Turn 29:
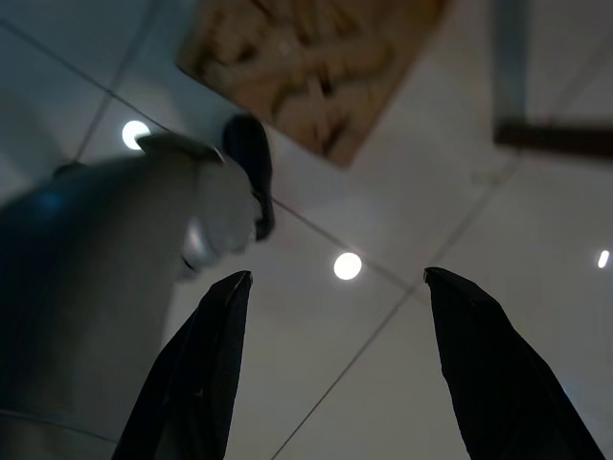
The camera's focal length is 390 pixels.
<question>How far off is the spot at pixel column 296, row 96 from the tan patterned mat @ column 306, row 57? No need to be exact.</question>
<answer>approx. 0.05 m</answer>
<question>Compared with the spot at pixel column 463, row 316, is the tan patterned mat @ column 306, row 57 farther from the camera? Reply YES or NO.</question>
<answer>YES</answer>
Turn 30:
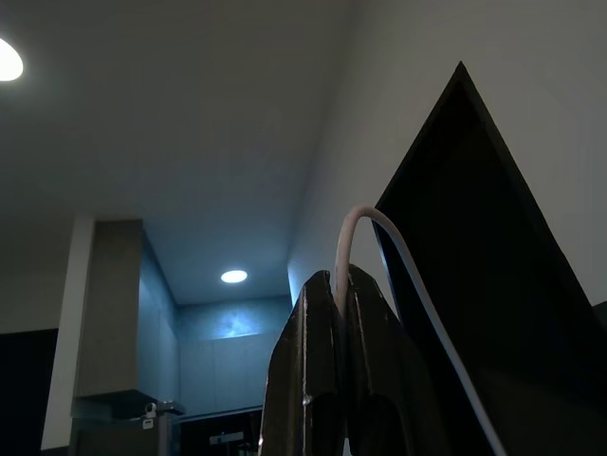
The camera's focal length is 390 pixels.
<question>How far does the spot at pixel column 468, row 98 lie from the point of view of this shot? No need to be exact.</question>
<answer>approx. 0.96 m</answer>
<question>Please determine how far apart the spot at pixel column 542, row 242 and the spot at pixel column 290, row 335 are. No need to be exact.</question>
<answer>approx. 0.89 m</answer>
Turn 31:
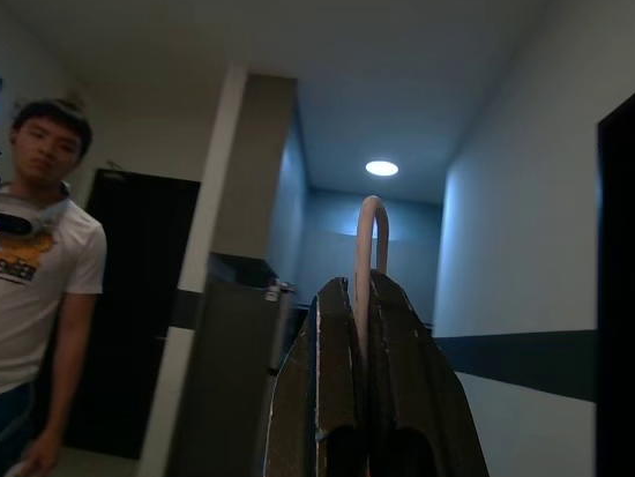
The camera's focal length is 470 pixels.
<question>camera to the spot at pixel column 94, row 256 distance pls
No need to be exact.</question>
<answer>approx. 1.34 m</answer>
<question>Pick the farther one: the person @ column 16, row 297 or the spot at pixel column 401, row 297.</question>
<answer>the person @ column 16, row 297</answer>
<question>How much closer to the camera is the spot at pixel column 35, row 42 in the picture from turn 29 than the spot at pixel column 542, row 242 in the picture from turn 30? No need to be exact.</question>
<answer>0.25 m</answer>
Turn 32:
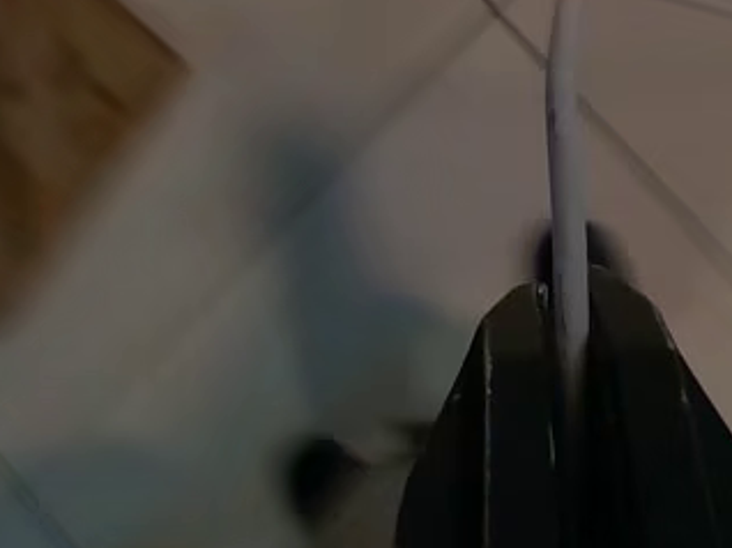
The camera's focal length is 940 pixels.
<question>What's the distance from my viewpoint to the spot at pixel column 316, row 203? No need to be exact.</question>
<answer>approx. 0.70 m</answer>
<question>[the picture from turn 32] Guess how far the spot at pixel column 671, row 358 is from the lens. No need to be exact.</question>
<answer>approx. 0.08 m</answer>
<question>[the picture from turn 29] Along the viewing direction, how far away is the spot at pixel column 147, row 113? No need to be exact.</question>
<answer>approx. 0.57 m</answer>
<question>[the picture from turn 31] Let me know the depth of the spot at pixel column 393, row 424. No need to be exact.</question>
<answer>approx. 0.07 m</answer>
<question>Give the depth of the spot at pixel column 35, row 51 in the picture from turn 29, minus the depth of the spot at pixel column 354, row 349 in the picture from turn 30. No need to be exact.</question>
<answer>0.49 m</answer>
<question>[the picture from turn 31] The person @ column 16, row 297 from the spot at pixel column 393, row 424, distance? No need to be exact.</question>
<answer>approx. 1.36 m</answer>
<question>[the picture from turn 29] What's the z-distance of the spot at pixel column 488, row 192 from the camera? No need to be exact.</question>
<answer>approx. 0.65 m</answer>
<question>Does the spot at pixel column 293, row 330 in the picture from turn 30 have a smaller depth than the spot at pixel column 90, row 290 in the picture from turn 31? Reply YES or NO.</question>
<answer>YES</answer>
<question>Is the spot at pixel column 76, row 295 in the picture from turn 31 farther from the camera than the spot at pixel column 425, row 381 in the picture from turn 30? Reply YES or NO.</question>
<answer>YES</answer>
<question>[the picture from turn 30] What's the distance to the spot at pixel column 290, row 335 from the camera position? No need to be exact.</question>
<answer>approx. 0.08 m</answer>
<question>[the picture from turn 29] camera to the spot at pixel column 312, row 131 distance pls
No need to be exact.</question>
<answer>approx. 0.53 m</answer>
